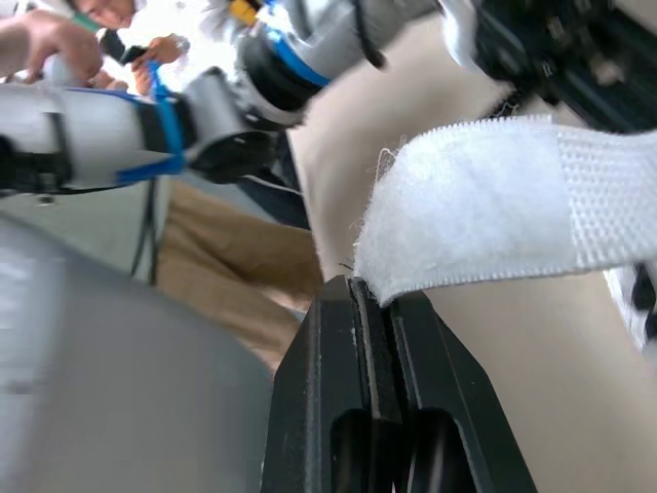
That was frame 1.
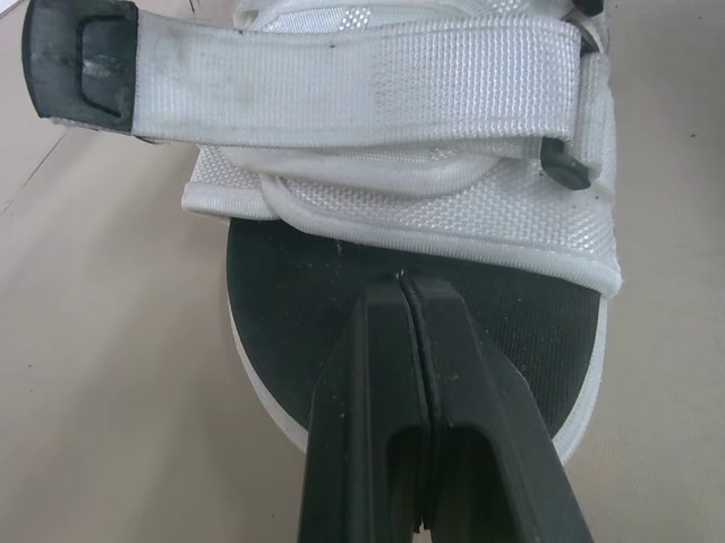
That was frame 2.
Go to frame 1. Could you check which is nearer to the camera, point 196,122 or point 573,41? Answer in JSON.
{"result": "point 573,41"}

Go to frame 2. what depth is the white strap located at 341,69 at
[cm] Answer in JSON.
{"result_cm": 9.4}

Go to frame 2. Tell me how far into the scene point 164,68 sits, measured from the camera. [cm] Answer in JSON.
{"result_cm": 8.6}

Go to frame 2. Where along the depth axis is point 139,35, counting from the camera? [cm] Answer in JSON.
{"result_cm": 8.4}

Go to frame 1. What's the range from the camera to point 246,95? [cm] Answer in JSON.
{"result_cm": 26.0}

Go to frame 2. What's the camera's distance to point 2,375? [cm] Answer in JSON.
{"result_cm": 13.6}

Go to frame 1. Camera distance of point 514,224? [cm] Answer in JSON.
{"result_cm": 6.3}

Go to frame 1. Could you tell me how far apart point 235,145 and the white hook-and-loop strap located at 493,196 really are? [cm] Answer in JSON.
{"result_cm": 24.2}

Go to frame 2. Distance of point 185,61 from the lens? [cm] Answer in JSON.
{"result_cm": 8.7}

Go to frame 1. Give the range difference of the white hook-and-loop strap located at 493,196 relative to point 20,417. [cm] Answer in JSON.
{"result_cm": -8.2}

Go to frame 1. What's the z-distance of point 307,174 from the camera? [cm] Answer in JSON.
{"result_cm": 34.5}

